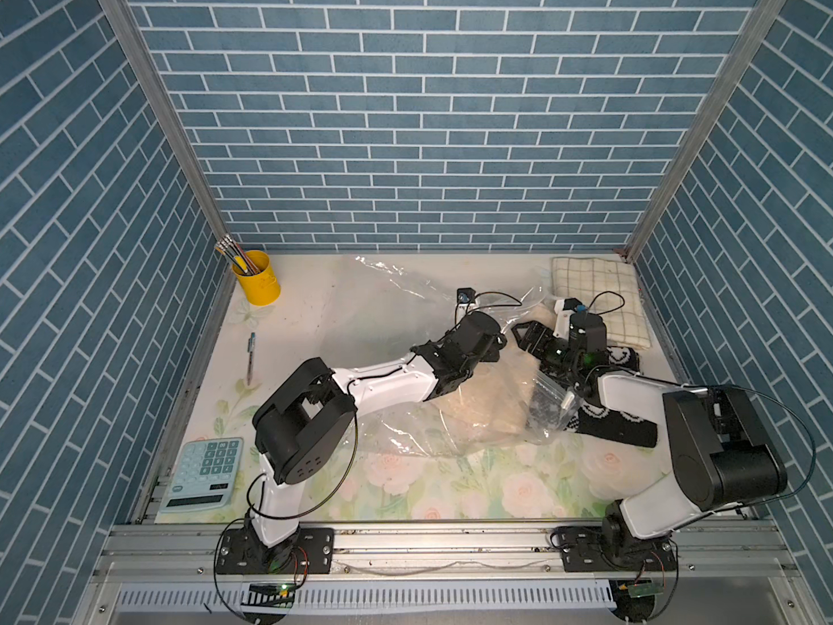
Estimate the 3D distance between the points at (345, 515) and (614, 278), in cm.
86.5
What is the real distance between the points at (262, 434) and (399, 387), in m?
0.185
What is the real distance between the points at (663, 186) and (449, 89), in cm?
61.7
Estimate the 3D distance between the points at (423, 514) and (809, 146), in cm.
94.1
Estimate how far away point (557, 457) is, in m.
0.867
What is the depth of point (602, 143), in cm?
100.2
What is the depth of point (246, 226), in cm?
120.0
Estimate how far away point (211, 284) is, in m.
1.166
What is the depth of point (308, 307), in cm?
111.6
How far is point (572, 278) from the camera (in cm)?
113.1
